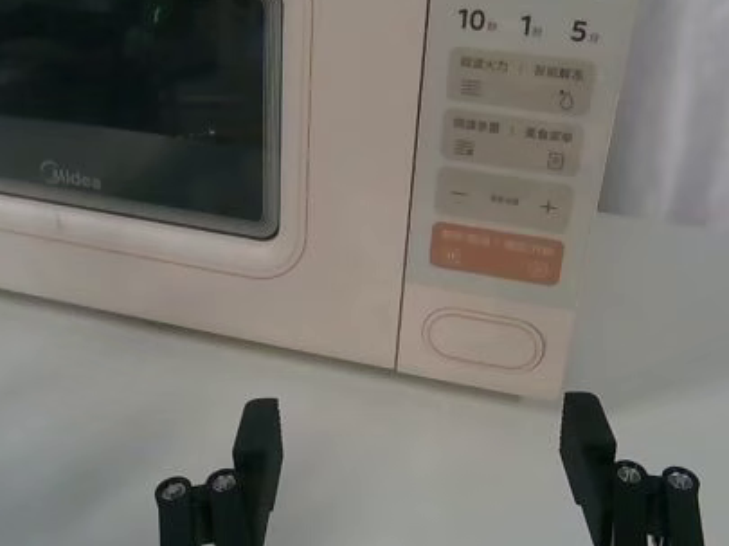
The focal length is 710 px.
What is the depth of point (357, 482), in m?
0.304
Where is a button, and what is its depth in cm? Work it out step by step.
Location: (483, 336)
Endpoints: (421, 330), (544, 349)
Size in pixels = sqrt((544 - 421)^2 + (349 - 330)^2) = 124 px
Actual size ≈ 5.8 cm
Depth = focal length * actual size / size in pixels = 710 * 5.8 / 124 = 33.2 cm
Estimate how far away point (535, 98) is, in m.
0.290
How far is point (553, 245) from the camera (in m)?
0.311
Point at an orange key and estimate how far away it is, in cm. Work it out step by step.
Location: (495, 254)
Endpoints: (430, 243), (560, 263)
Size in pixels = sqrt((560 - 430)^2 + (263 - 243)^2) = 132 px
Actual size ≈ 5.8 cm
Depth = focal length * actual size / size in pixels = 710 * 5.8 / 132 = 31.2 cm
